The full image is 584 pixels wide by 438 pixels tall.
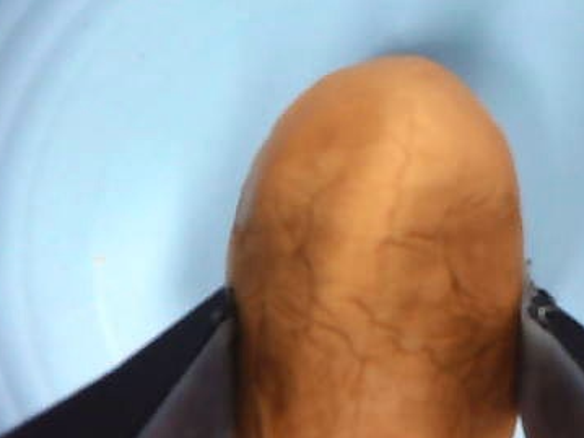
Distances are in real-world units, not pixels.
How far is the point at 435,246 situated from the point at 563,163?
0.064 m

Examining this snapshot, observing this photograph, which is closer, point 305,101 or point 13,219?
point 305,101

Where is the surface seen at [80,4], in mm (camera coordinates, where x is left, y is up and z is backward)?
(43, 44, -154)

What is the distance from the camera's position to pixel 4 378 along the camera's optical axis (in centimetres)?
16.7

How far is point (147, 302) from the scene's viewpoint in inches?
6.52

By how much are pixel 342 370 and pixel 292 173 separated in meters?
0.030

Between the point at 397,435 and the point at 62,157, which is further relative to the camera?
the point at 62,157

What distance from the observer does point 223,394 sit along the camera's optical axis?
0.118 m

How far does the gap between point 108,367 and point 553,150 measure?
10.8cm

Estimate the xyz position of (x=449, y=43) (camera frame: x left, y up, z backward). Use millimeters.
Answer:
(-34, 38, -154)

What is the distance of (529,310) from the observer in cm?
11.8

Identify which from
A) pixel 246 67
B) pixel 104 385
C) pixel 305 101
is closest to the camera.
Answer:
pixel 104 385

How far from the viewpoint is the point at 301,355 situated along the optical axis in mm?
109

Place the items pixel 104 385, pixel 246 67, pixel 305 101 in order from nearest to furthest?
pixel 104 385
pixel 305 101
pixel 246 67

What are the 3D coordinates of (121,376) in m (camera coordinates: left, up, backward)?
(0.022, -0.020, -0.100)

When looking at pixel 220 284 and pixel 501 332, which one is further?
pixel 220 284

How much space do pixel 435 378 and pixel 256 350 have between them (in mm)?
28

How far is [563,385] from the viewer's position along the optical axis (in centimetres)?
10.1

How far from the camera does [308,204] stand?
0.110 metres

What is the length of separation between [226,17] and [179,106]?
22 millimetres

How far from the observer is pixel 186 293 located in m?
0.165

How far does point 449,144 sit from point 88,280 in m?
0.091

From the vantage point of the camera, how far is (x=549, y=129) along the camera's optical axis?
15.4cm
